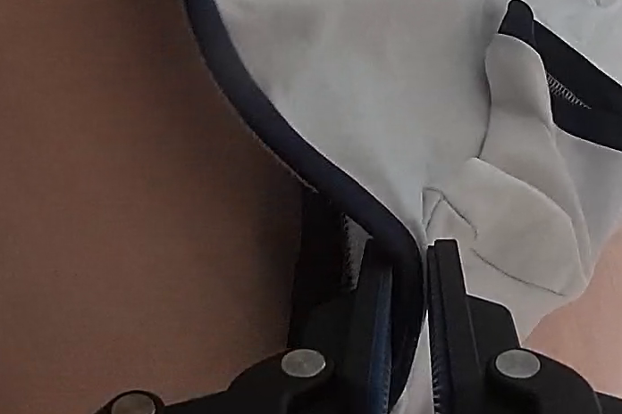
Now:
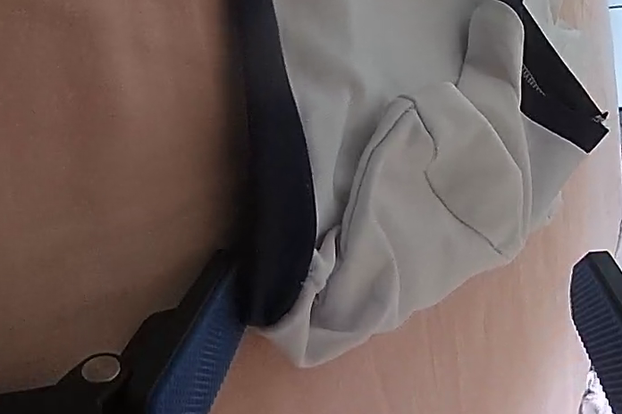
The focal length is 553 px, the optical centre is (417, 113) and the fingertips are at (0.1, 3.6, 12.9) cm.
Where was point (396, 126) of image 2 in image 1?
[432, 221]
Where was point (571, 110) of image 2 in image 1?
[616, 116]
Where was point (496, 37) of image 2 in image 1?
[514, 75]
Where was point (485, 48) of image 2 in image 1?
[507, 88]
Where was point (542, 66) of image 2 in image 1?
[576, 78]
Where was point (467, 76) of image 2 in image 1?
[496, 122]
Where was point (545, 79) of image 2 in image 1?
[583, 90]
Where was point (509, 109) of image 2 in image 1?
[544, 149]
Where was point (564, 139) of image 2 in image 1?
[615, 150]
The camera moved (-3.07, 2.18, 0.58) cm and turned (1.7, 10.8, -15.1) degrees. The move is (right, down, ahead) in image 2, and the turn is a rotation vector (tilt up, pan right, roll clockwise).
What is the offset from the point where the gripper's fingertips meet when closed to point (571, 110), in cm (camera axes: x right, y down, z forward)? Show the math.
Same point in image 1: (616, 116)
Lens distortion: small
Corrected for the turn = (616, 116) rotated by (-1.7, -10.8, 15.1) degrees = (497, 168)
Parallax in x = 497 − 571 = -74 px
Pixels from centre = 497 − 417 = 80 px
Depth = (focal length × move right − pixels from centre × move ahead) / parallax = (553 × (-3.07) − 80 × 0.58) / (-74) = (-1697.71 − 46.4) / (-74) = -1744.11 / (-74) = 23.6 cm
Right of the camera = (x − centre x) × depth / focal length = (571 − 417) × 23.6 / 553 = 6.6 cm
Down from the camera = (y − centre y) × depth / focal length = (110 − 113) × 23.6 / 553 = -0.1 cm
Offset = (right, down, depth) − fingertips = (6.6, -0.1, 23.6) − (0.1, 3.6, 12.9) = (6.5, -3.7, 10.7) cm
Between the fingers? no
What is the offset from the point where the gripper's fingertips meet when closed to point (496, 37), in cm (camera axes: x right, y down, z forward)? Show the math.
Same point in image 1: (514, 75)
Lens distortion: small
Corrected for the turn = (514, 75) rotated by (-1.7, -10.8, 15.1) degrees = (414, 104)
Parallax in x = 414 − 496 = -82 px
Pixels from centre = 414 − 417 = -3 px
Depth = (focal length × move right − pixels from centre × move ahead) / parallax = (553 × (-3.07) − (-3) × 0.58) / (-82) = (-1697.71 − (-1.74)) / (-82) = -1695.97 / (-82) = 20.7 cm
Right of the camera = (x − centre x) × depth / focal length = (496 − 417) × 20.7 / 553 = 3.0 cm
Down from the camera = (y − centre y) × depth / focal length = (37 − 113) × 20.7 / 553 = -2.8 cm
Offset = (right, down, depth) − fingertips = (3.0, -2.8, 20.7) − (0.1, 3.6, 12.9) = (2.9, -6.4, 7.8) cm
Between the fingers? no
